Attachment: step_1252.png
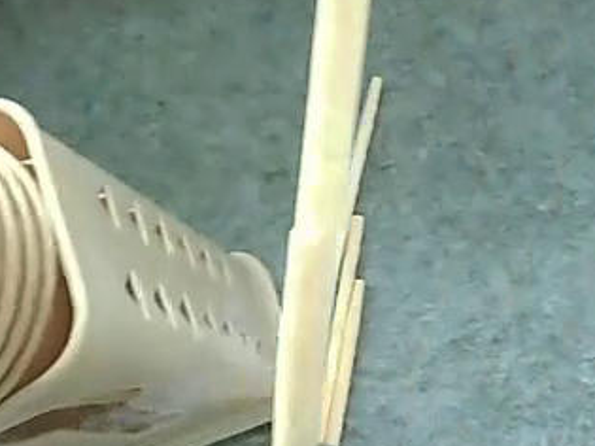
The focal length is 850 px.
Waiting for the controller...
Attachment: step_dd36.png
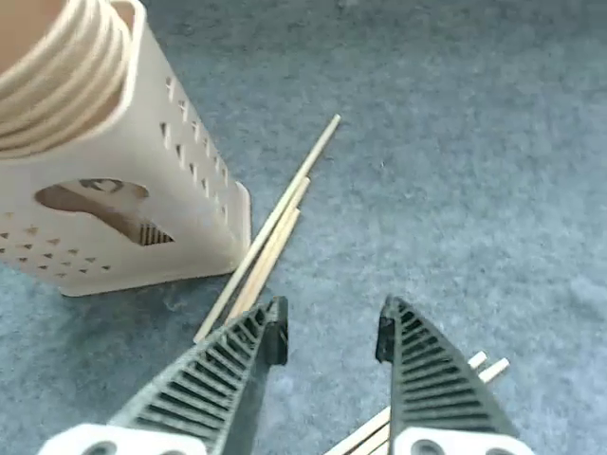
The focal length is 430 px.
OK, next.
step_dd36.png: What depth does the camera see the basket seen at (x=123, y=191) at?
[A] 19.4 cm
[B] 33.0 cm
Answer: A
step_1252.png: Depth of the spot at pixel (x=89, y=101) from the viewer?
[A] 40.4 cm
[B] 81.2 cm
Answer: A
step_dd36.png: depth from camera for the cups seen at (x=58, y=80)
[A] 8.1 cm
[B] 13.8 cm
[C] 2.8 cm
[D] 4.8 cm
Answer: B
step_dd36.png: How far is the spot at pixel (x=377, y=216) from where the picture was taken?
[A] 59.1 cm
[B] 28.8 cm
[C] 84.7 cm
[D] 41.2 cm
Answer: B
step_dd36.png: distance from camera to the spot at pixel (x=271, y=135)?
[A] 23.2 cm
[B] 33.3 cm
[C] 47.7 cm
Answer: B
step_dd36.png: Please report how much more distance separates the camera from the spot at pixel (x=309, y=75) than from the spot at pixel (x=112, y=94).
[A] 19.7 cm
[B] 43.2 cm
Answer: A
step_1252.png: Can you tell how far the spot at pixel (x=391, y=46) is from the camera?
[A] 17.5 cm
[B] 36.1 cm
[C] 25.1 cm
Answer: B
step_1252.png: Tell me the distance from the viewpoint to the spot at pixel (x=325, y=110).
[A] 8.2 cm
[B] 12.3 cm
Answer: B
